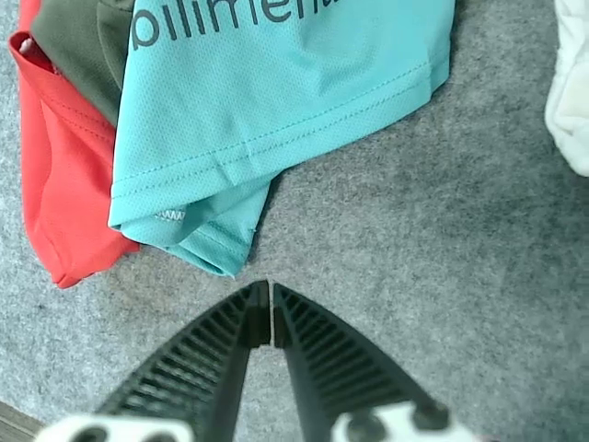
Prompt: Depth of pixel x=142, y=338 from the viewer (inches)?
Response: 9.8 inches.

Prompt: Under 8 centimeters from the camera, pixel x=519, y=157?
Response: Nope.

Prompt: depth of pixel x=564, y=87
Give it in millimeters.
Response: 172 millimeters.

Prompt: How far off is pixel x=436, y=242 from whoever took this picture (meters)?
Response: 0.197 meters.

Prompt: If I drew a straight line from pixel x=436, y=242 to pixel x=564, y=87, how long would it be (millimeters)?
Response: 83 millimeters.

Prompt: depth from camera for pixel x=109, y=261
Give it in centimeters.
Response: 20.5 centimeters.

